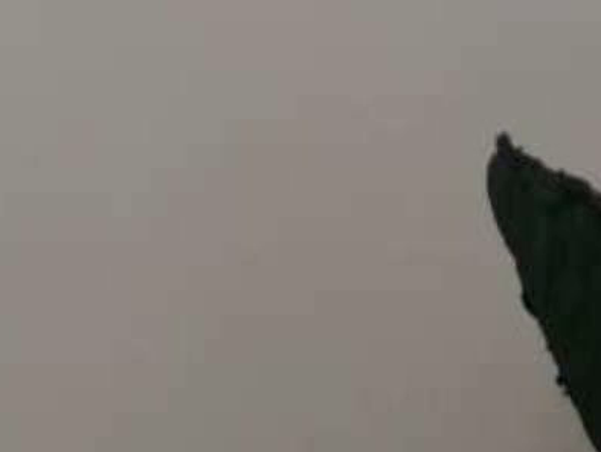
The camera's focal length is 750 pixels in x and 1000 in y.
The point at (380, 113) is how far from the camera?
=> approx. 83.1 centimetres
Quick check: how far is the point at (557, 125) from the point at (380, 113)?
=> approx. 17.2 centimetres
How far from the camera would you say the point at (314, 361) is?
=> approx. 87.3 centimetres
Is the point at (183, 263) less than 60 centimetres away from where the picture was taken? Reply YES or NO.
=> NO
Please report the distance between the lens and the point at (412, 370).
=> approx. 86.7 centimetres
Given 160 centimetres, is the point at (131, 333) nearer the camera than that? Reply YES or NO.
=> YES
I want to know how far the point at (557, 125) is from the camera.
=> approx. 82.4 centimetres
